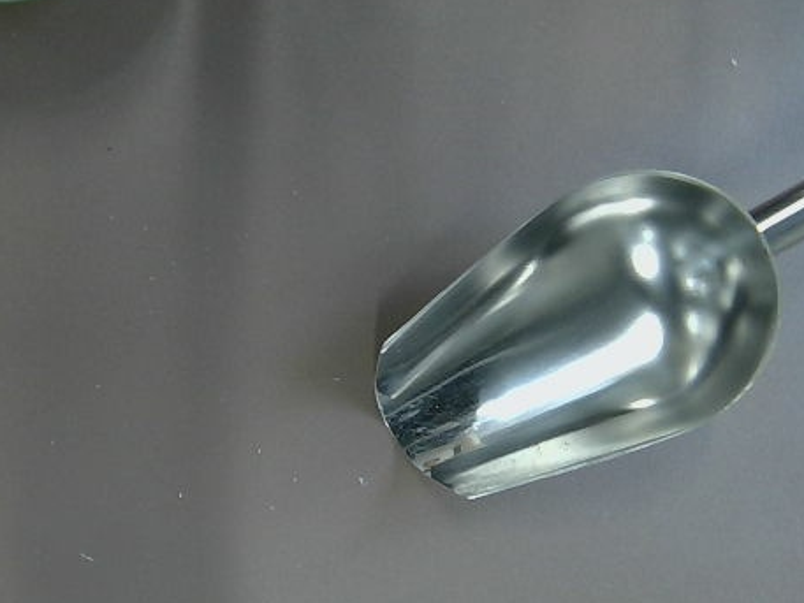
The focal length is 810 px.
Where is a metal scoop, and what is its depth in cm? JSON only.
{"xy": [586, 329], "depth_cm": 30.4}
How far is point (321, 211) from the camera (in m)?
0.332
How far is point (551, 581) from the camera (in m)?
0.338
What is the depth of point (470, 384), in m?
0.313
